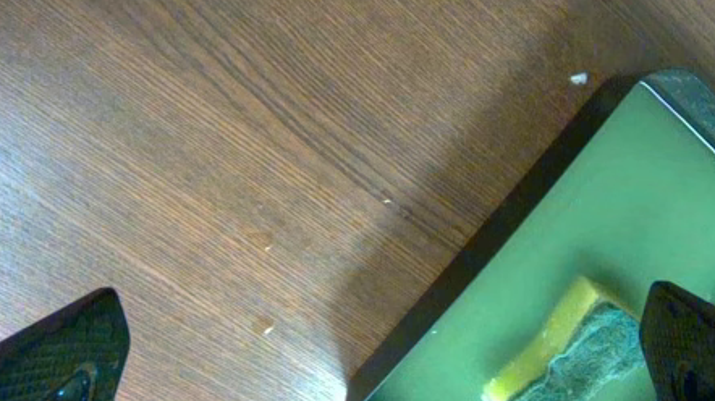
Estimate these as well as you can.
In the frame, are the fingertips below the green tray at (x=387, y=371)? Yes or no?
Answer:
no
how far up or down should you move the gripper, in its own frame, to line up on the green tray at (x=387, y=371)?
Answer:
6.7 inches down
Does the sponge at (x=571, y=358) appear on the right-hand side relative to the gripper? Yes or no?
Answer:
yes
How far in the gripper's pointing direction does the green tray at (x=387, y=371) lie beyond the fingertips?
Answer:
around 5.0 inches
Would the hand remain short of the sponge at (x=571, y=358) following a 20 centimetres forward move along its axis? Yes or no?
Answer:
no
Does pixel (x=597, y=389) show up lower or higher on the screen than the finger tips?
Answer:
lower
